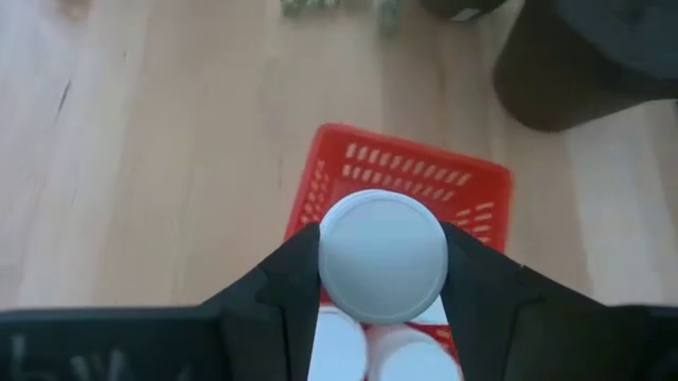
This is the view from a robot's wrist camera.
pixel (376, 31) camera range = 28.3 centimeters
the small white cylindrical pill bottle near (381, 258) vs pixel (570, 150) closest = the small white cylindrical pill bottle near (381, 258)
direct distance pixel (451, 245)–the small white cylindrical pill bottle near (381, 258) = 1.9 centimeters
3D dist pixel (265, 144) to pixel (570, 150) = 23.1 centimeters
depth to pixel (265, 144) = 25.1 centimeters
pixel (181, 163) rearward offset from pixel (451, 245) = 15.3 centimeters
